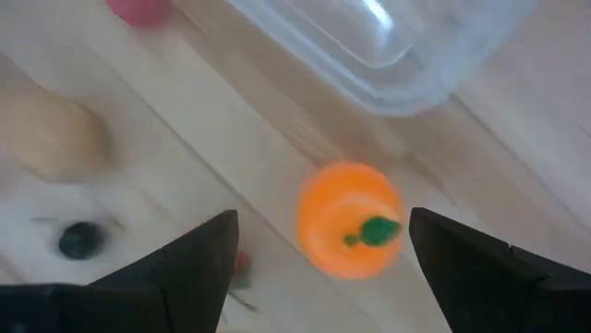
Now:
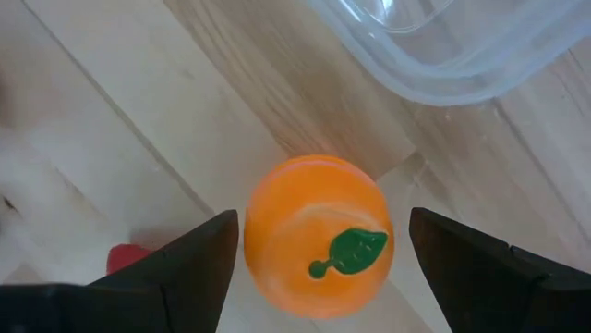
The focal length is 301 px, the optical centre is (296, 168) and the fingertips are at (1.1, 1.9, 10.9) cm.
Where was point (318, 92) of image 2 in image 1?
[329, 117]
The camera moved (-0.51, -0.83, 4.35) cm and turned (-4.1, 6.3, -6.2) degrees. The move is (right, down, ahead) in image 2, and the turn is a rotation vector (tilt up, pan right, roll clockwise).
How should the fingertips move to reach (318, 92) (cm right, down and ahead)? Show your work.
Same point in image 1: (329, 117)
Lens distortion: small
Corrected for the turn = (329, 117) rotated by (4.1, -6.3, 6.2) degrees = (303, 97)
Shift in x = 303 - 318 = -15 px
Pixels from centre = 303 - 296 = 7 px
Depth = (focal length * move right - pixels from centre * move ahead) / shift = (301 * (-0.51) - 7 * 4.35) / (-15) = (-153.51 - 30.45) / (-15) = -183.96 / (-15) = 12.3 cm
Right of the camera = (x - centre x) * depth / focal length = (318 - 296) * 12.3 / 301 = 0.9 cm
Down from the camera = (y - centre y) * depth / focal length = (92 - 168) * 12.3 / 301 = -3.1 cm
From the fingertips = (right, down, depth) - fingertips = (0.9, -3.1, 12.3) - (1.1, 1.9, 10.9) = (-0.2, -5.0, 1.4) cm
Between the fingers? no
